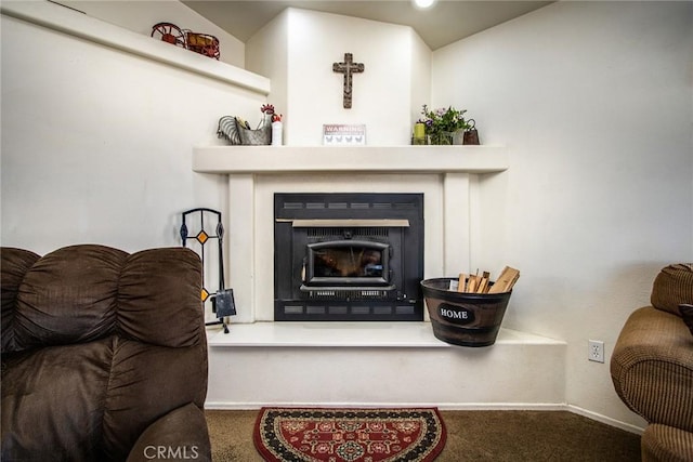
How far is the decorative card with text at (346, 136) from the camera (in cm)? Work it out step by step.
Opposite edges: (322, 135), (366, 134)
Physical size ≈ 30.2 cm
Apparent size = √((366 - 322)² + (135 - 134)²) = 44 px
Focal length ≈ 340 px
Depth = focal length × physical size / apparent size = 340 × 30.2 / 44 = 233.4 cm
